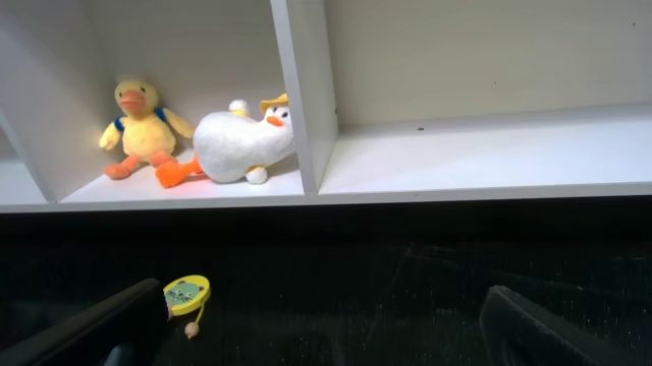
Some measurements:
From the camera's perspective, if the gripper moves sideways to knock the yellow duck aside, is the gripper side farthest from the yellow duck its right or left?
Right.
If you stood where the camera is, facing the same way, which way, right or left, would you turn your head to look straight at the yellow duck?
Left.
